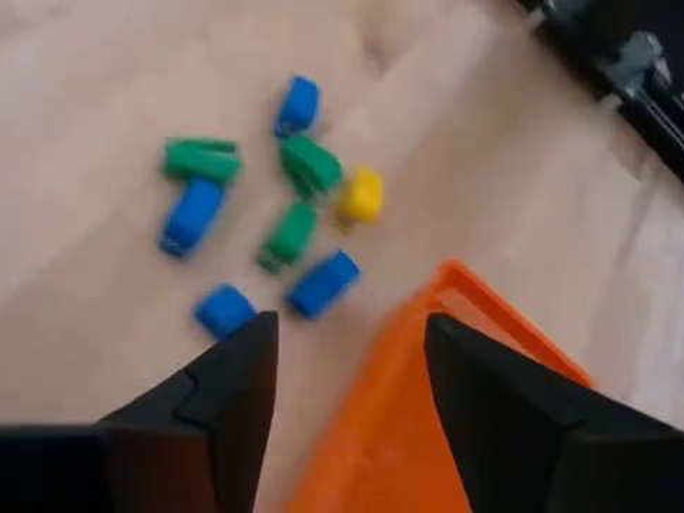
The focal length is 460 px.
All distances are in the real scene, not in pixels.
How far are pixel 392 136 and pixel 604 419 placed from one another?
0.889 ft

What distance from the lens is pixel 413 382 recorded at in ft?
0.857

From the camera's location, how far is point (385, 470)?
241mm

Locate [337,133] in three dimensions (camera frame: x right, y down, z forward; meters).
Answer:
(-0.004, -0.078, 0.292)

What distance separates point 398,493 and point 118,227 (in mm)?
195

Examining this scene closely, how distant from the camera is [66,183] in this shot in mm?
207

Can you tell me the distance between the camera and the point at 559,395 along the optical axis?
0.228ft

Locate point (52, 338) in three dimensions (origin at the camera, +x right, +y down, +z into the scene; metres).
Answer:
(-0.123, 0.035, 0.187)

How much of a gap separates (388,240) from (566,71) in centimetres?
29.0

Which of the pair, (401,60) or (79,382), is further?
(401,60)

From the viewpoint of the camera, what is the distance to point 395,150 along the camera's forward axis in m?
0.311

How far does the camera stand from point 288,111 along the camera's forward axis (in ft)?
0.840

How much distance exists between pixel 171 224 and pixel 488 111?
0.272 meters

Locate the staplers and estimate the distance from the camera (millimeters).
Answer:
[292, 235], 231 millimeters

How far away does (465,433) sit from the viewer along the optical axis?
3.43 inches

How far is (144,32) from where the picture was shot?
0.815 ft

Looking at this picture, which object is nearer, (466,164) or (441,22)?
(466,164)
